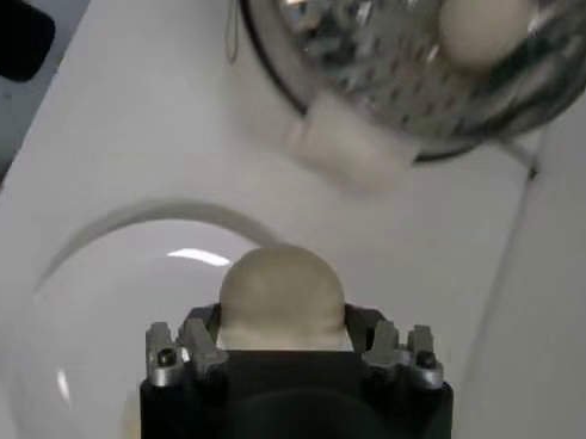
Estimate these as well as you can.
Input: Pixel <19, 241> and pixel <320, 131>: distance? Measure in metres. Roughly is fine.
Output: From pixel <19, 241> to pixel <320, 131> it is 0.33 m.
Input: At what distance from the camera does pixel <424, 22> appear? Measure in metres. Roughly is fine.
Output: From the look of it, pixel <424, 22> is 0.35 m from the camera.
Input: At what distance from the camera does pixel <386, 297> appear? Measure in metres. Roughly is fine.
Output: Pixel <386, 297> appears at a camera distance of 0.50 m.
